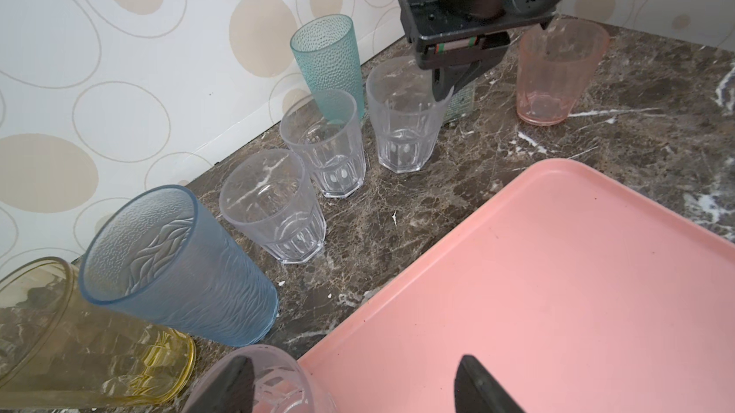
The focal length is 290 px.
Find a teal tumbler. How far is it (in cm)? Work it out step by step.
Location: (335, 64)
Edges: (302, 74), (360, 64)
Size in pixels = sqrt((360 - 302)^2 + (74 - 64)^2) = 59 px
True size ≈ 7.1 cm
Distance from the camera = focal length * true size / size in pixels = 290 * 7.1 / 59 = 34.9 cm
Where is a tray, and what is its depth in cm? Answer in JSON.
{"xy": [610, 309], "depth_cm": 22.0}
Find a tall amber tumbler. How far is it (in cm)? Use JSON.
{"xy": [38, 349], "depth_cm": 16.6}
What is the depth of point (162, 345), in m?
0.247
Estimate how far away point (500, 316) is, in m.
0.236
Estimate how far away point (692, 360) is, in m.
0.193
